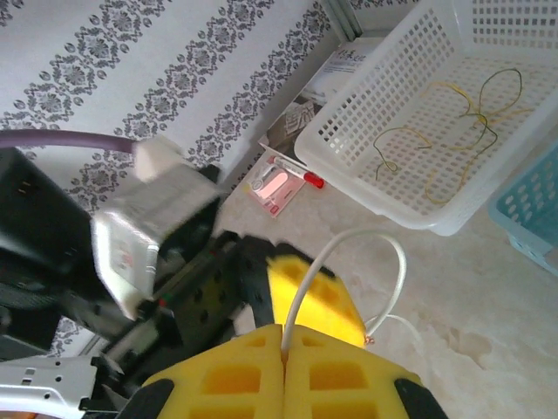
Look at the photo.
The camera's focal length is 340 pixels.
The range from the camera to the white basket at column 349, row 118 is 510 millimeters.
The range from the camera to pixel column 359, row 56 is 637 millimeters.
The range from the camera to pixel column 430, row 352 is 353 millimeters.
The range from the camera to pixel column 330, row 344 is 78 millimeters.
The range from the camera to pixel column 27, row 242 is 166 millimeters.
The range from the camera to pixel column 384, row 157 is 516 millimeters.
